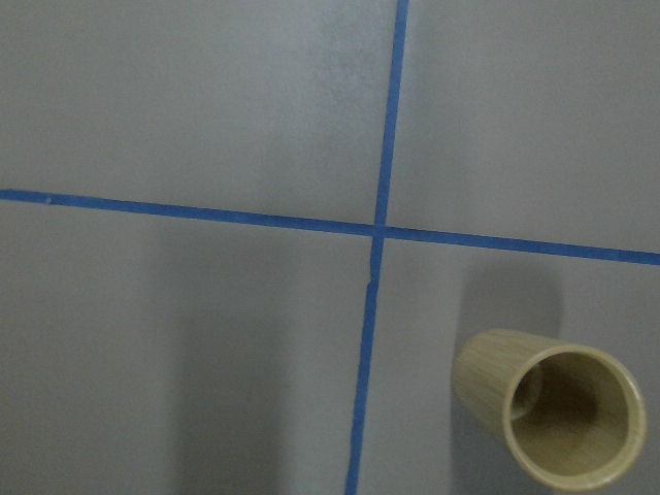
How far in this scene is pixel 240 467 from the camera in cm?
39.4

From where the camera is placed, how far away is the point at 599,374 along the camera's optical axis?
1.057ft

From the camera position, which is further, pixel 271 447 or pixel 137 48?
pixel 137 48

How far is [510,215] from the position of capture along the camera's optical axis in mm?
410

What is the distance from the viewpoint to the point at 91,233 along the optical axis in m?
0.415

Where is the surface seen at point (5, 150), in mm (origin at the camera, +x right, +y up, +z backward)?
(-288, 85, -421)

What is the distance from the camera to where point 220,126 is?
0.422 m

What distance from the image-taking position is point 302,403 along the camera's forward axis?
39.8cm

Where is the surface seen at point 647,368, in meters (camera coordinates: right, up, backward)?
(0.264, -0.103, -0.395)

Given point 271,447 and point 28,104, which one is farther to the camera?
point 28,104

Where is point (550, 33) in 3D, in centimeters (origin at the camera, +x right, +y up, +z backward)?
(19.7, 19.0, -42.5)

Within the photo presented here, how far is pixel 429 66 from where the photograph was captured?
1.389 ft

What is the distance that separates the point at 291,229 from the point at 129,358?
0.577 ft

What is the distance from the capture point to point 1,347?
0.405 metres

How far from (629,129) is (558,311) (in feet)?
0.567

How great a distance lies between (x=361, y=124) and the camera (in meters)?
0.419

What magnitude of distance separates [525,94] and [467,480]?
0.333 metres

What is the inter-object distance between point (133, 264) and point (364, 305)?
0.666 ft

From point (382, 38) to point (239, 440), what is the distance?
0.370 meters

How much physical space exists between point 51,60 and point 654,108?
535mm
